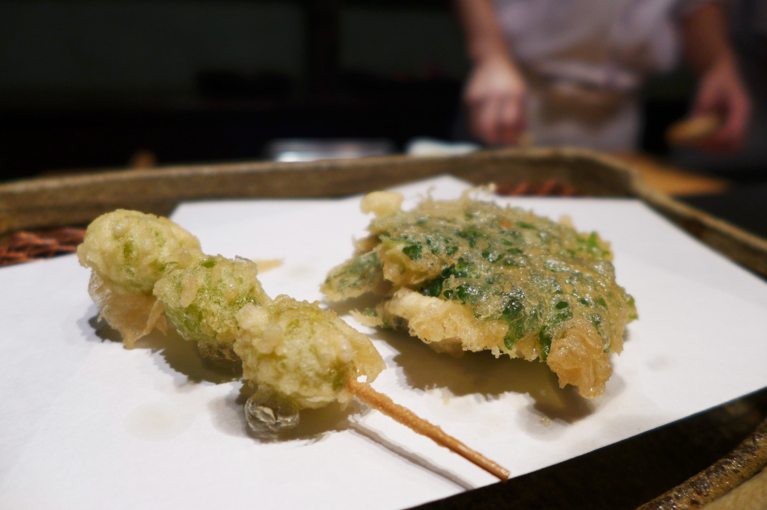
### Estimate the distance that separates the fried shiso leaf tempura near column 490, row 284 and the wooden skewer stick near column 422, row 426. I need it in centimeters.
Roughly 3.9 centimeters.

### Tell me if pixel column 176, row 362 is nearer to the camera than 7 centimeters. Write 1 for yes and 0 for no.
0

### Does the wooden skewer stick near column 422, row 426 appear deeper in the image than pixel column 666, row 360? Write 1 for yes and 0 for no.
0

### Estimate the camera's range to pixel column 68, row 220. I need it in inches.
It's roughly 8.6 inches from the lens.

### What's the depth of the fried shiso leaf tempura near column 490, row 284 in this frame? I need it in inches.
It's roughly 5.8 inches from the lens.

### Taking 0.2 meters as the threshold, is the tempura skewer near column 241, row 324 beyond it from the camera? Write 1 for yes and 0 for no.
0

